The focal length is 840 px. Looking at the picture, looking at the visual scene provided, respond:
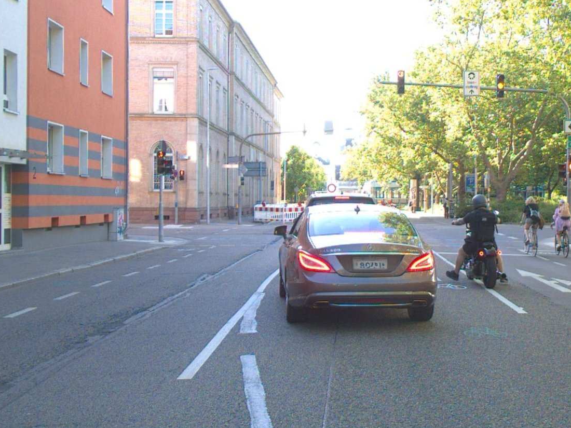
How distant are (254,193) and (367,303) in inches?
2551

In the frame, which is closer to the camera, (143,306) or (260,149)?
(143,306)

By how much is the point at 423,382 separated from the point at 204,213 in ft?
145

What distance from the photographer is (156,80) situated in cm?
4953

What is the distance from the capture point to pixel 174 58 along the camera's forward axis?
48.9m

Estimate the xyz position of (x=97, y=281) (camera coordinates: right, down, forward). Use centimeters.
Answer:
(-354, 123, 1640)

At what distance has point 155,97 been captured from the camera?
162 ft

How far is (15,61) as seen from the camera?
866 inches

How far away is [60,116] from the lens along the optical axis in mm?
24859

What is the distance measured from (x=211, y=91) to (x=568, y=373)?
48304 millimetres

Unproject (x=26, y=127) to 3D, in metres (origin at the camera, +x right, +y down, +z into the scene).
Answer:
(-6.68, -2.14, 22.44)

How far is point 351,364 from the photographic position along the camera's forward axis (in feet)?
25.6

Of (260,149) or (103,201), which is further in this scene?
(260,149)

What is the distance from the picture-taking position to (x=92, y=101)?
27757mm

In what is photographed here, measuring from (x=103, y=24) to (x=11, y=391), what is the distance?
2324 centimetres

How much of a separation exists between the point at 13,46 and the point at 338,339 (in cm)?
1531

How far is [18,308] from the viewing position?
1269 centimetres

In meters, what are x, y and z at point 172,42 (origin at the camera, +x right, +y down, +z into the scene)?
(-6.43, -9.40, 48.79)

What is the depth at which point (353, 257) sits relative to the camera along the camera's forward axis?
9.40m

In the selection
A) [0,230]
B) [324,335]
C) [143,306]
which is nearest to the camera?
[324,335]

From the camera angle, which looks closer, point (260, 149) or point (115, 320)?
point (115, 320)

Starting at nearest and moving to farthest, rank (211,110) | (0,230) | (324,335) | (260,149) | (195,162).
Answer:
(324,335), (0,230), (195,162), (211,110), (260,149)

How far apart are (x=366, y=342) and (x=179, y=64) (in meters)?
41.6
